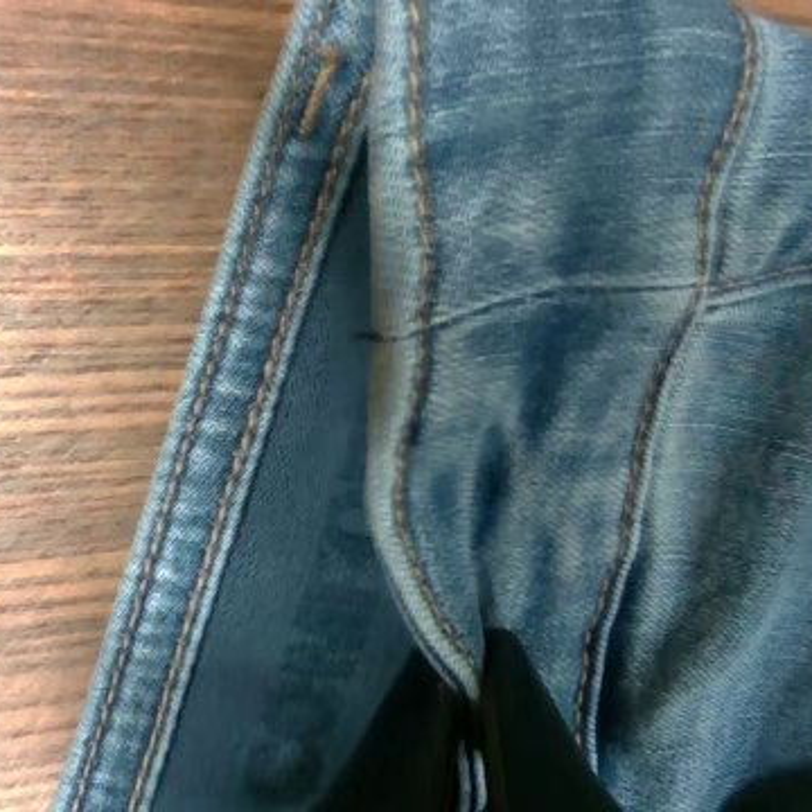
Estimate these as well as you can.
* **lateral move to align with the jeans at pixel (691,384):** 31 millimetres to the right.
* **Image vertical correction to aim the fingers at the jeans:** Up.
